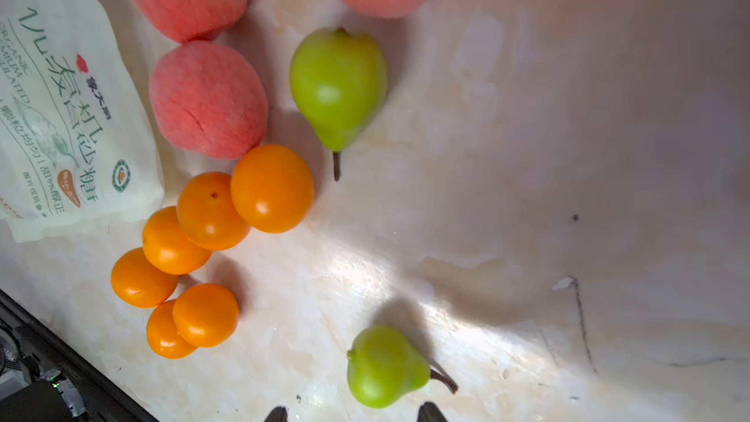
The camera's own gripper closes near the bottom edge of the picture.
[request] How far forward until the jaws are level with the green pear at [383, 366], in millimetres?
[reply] Approx. 21 millimetres.
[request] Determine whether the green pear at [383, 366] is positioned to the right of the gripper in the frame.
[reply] Yes.
